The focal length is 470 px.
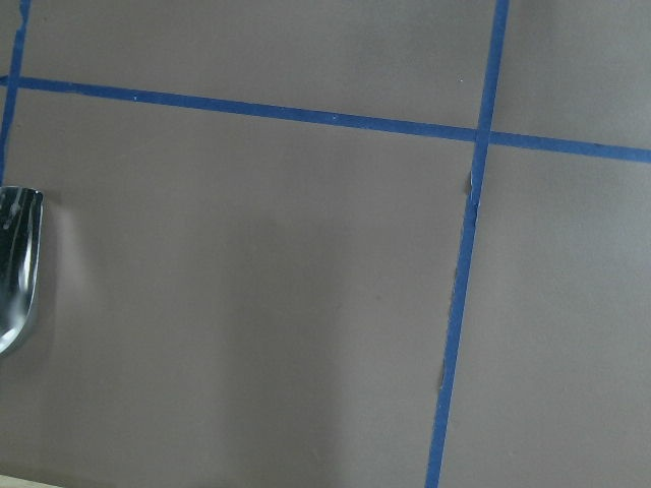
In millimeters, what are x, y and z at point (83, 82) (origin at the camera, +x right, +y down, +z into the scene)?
(-208, -137, 402)

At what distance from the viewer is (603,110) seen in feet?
1.189

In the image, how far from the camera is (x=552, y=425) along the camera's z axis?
36.2 centimetres

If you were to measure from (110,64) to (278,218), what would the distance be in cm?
19.6

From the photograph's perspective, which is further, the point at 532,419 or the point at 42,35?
the point at 42,35

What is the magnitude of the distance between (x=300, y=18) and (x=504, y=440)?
1.227 ft

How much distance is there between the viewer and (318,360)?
37.9 centimetres

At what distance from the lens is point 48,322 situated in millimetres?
402

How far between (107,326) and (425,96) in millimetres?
325

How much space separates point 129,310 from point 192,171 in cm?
12.9

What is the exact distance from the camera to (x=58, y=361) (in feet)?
1.313

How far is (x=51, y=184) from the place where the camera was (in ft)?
1.325

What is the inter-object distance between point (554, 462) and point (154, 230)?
369mm

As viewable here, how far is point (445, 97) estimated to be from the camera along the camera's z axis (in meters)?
0.374

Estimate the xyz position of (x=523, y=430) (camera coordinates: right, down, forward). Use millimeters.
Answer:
(152, 146, 364)

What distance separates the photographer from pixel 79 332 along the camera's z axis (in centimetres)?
39.9

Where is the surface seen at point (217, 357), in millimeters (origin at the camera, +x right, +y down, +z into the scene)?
(-90, 95, 387)

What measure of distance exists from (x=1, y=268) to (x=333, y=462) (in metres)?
0.314

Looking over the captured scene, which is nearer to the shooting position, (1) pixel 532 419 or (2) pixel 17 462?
(1) pixel 532 419

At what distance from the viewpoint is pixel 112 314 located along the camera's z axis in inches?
15.62

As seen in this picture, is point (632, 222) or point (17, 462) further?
point (17, 462)
